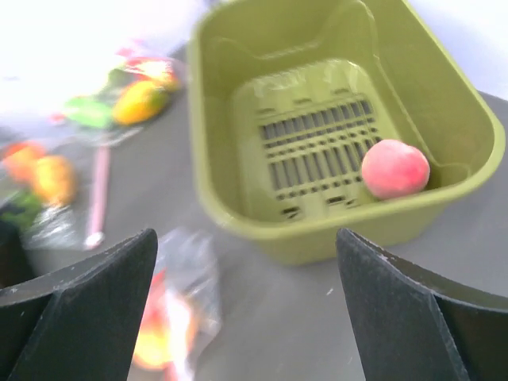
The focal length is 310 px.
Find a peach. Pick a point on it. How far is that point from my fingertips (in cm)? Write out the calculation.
Where the fingertips would meet: at (246, 235), depth ≈ 14.9 cm
Peach: at (395, 170), depth ≈ 37.1 cm
Ahead = object depth - fingertip depth = 37.1 - 14.9 = 22.2 cm
Right of the fingertips ≈ 17.4 cm
Down from the fingertips ≈ -4.8 cm
Straight-line distance = √(ahead² + right² + down²) = √(22.2² + 17.4² + (-4.8)²) = 28.6 cm
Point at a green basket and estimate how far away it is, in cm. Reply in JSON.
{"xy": [302, 82], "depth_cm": 54.5}
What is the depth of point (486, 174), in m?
0.247
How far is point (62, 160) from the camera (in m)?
0.536
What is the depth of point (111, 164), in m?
0.569
